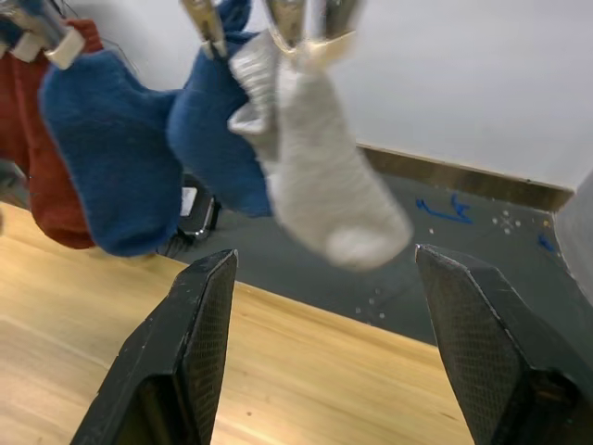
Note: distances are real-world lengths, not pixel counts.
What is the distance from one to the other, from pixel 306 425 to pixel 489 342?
0.207 metres

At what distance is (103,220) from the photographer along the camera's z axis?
269 mm

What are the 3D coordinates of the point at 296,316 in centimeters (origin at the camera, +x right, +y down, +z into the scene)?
(0.0, 7.3, 28.1)

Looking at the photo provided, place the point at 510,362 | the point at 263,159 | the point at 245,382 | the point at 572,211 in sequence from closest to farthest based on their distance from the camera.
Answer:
1. the point at 510,362
2. the point at 263,159
3. the point at 245,382
4. the point at 572,211

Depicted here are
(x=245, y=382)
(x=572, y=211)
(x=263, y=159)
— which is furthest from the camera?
(x=572, y=211)

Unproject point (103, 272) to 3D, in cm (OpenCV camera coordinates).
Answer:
(-16.9, 4.4, 31.8)

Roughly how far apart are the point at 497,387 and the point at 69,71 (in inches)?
9.71

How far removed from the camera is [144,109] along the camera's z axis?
0.236 metres

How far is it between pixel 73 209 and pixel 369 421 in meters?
0.264

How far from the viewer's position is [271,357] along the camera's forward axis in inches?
10.45

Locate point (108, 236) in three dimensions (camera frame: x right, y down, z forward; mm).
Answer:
(-143, 12, 277)

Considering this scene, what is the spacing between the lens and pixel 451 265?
85 millimetres

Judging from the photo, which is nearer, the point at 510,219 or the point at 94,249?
the point at 94,249

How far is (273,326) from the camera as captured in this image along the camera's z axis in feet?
0.912

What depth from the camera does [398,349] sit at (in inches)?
10.25

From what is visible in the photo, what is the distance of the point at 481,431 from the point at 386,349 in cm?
20.0

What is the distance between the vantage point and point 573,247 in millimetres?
956

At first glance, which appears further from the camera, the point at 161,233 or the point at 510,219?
the point at 510,219

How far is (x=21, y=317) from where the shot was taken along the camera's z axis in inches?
11.85

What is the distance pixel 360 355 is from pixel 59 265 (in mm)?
273

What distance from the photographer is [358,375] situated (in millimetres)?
253

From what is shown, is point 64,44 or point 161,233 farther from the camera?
point 161,233

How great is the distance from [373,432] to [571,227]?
3.340 feet
